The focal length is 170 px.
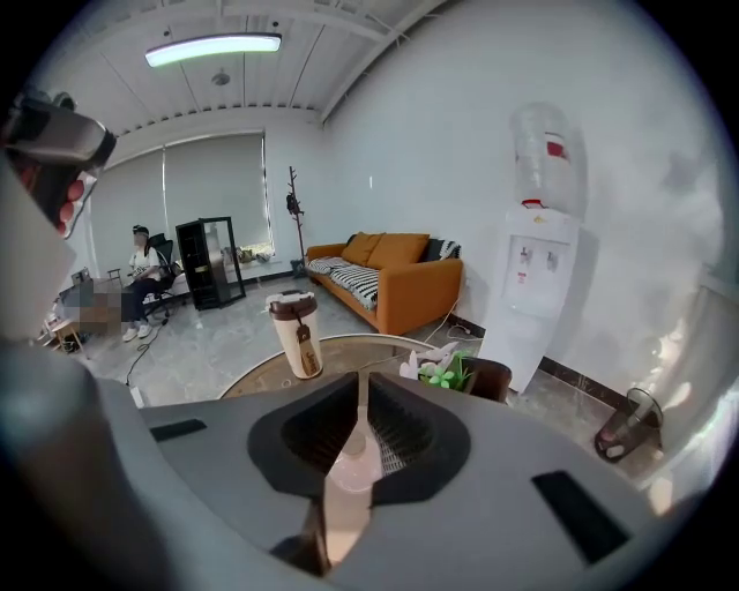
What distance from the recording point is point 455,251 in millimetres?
1150

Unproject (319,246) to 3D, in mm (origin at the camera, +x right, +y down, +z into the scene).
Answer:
(-652, -567, 2224)

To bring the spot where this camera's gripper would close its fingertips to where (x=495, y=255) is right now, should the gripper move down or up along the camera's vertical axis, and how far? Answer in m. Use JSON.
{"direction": "up", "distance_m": 0.261}

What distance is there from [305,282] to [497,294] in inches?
97.75

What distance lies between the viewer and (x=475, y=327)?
115.8cm

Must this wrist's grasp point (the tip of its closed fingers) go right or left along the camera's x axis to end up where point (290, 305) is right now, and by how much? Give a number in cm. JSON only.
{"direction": "left", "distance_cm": 12.6}

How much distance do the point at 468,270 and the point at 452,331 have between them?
0.480 meters

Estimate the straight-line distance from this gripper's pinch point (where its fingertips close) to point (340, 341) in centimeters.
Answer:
40.8

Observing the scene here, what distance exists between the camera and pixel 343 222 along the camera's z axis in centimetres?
255.4

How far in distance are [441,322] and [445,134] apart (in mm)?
1436

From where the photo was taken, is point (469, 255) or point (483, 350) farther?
point (469, 255)

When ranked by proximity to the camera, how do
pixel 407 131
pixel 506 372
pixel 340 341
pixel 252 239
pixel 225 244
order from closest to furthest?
pixel 506 372 → pixel 340 341 → pixel 407 131 → pixel 225 244 → pixel 252 239

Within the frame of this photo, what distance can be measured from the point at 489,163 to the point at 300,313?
4.148 feet

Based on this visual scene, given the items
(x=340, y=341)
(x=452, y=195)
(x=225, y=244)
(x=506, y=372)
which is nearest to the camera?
(x=506, y=372)

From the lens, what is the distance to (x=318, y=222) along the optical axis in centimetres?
285.3

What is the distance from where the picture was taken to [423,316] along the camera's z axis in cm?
106.5

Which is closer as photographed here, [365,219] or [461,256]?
[461,256]

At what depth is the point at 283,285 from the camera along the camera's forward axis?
8.248 ft

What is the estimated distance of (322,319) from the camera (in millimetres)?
1555

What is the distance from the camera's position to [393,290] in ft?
2.902

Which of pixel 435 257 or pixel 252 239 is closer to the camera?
pixel 435 257

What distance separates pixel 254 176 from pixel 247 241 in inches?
43.79

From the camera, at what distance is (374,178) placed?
5.632 feet

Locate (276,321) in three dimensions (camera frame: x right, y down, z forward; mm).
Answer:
(-161, 57, 282)

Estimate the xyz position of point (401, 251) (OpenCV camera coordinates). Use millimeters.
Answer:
(257, -301, 1340)

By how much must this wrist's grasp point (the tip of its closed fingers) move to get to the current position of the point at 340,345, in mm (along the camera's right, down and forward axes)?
(-75, 109, 378)

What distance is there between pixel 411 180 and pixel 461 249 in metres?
0.738
